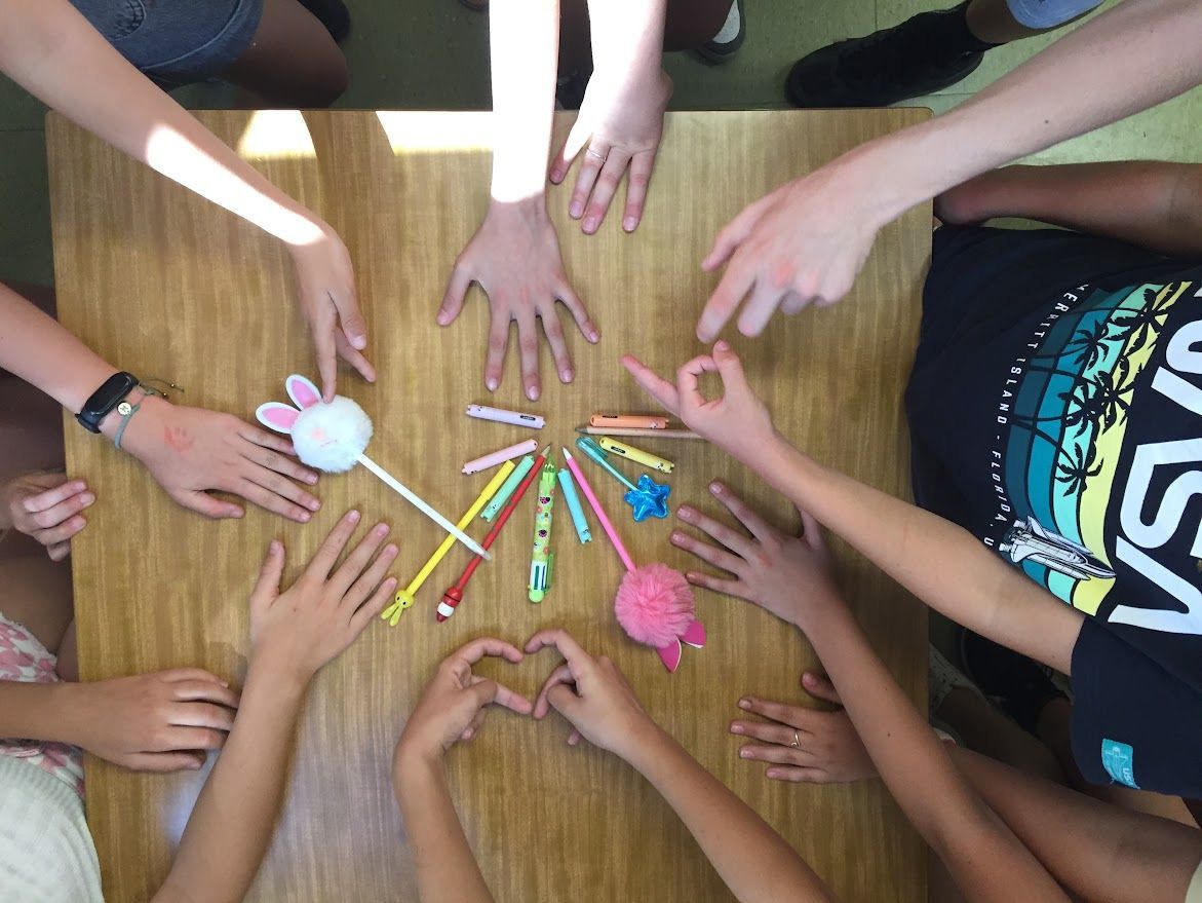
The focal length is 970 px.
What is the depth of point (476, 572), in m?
0.82
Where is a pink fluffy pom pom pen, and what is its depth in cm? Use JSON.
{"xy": [649, 593], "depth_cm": 80.4}
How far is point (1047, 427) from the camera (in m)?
0.74
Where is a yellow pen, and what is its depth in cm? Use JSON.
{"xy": [444, 548], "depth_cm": 82.2}
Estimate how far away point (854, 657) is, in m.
0.81
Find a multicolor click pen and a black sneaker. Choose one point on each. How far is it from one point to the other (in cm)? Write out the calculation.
Multicolor click pen: pixel (542, 535), depth ~ 82.0 cm
Black sneaker: pixel (879, 68), depth ~ 121.5 cm
Difference across the image ~ 68.0 cm
Depth difference = 121.5 - 82.0 = 39.5 cm
Straight-line distance = sqrt(difference across the image**2 + depth difference**2) = sqrt(68.0**2 + 39.5**2) = 78.6 cm
